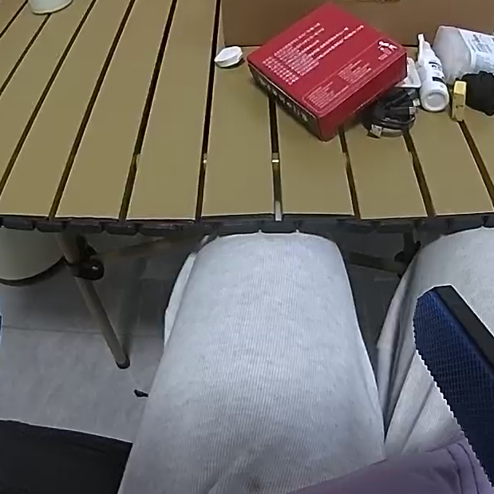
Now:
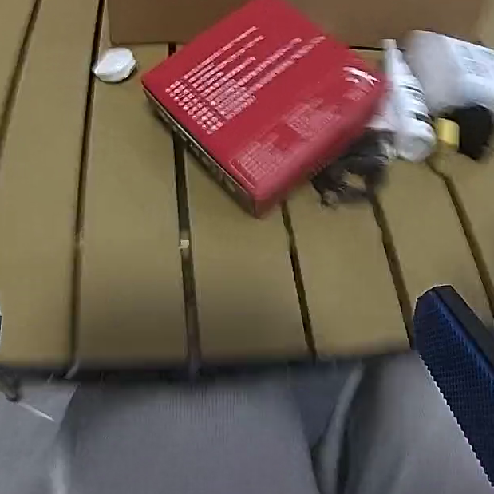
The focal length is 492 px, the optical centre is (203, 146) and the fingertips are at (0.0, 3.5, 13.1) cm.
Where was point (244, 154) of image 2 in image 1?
[311, 93]
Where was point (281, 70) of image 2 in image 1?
[336, 46]
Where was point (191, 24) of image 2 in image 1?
[279, 26]
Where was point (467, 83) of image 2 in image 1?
[473, 57]
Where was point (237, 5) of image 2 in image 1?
[309, 11]
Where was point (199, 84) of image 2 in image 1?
[284, 58]
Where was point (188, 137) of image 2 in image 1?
[277, 89]
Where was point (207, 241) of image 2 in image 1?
[290, 158]
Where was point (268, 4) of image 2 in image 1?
[329, 9]
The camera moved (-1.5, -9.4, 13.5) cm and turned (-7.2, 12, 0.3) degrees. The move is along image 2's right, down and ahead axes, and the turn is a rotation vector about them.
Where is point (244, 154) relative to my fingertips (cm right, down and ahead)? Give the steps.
In image 1: (311, 93)
Lens distortion: small
Without the rotation = (311, 93) rotated by (7.2, -12, -0.3) degrees = (207, 31)
Disparity in y = 31 - 154 = -123 px
Pixels from centre = 31 - 146 = -115 px
Depth = (focal length * move down - pixels from centre * move ahead) / disparity = (492 * (-9.4) - (-115) * 13.5) / (-123) = (-4624.8 - (-1552.5)) / (-123) = -3072.3 / (-123) = 25.0 cm
Right of the camera = (x - centre x) * depth / focal length = (244 - 203) * 25.0 / 492 = 2.1 cm
Down from the camera = (y - centre y) * depth / focal length = (154 - 146) * 25.0 / 492 = 0.4 cm
From the fingertips = (right, down, depth) - fingertips = (2.1, 0.4, 25.0) - (0.0, 3.5, 13.1) = (2.1, -3.1, 11.9) cm
Between the fingers? no
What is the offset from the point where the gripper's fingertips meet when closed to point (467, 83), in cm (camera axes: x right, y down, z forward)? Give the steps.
In image 1: (473, 57)
Lens distortion: too large to triangulate
Depth by eye ≈ 30.1 cm
Right of the camera ≈ 18.1 cm
Down from the camera ≈ -4.3 cm
From the fingertips = (right, down, depth) - fingertips = (18.1, -4.3, 30.1) - (0.0, 3.5, 13.1) = (18.1, -7.8, 17.0) cm
Between the fingers? no
